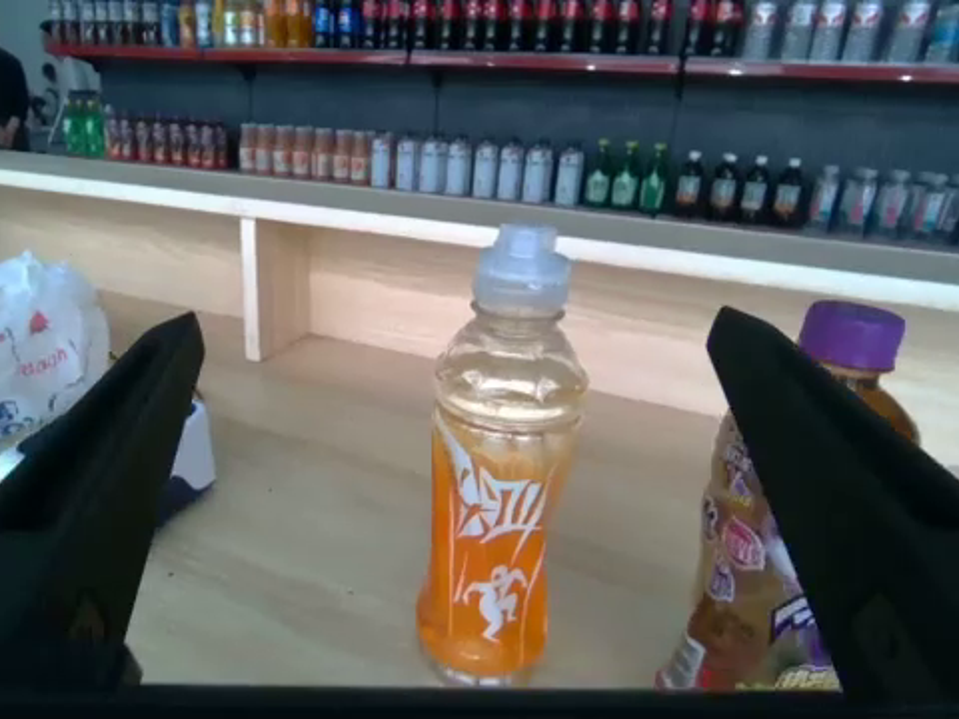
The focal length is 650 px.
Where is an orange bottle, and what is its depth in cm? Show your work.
Position in the image: (506, 480)
Edge pixels: (432, 450), (570, 460)
Size in pixels = sqrt((570 - 432)^2 + (460 - 450)^2) = 138 px
Physical size: about 6.1 cm
Distance from the camera = focal length * physical size / size in pixels = 650 * 6.1 / 138 = 28.7 cm
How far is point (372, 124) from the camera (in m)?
2.416
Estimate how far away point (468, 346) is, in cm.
28.1
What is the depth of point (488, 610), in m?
0.307
